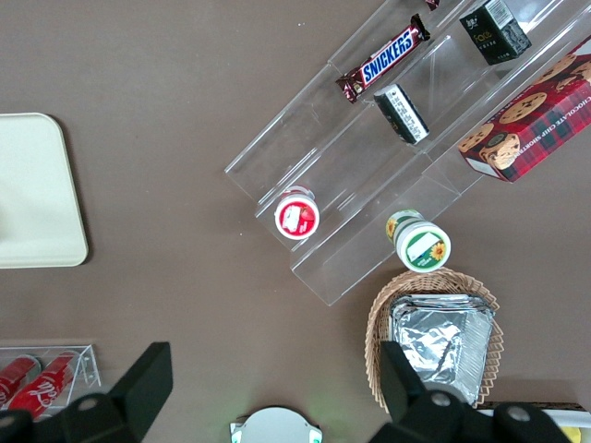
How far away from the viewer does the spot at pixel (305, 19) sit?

521 millimetres.

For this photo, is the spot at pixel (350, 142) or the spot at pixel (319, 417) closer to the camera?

The spot at pixel (350, 142).

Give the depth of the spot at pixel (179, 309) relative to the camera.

646 millimetres.

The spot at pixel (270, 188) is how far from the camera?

585 millimetres.

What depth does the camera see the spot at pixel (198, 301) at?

642 millimetres.

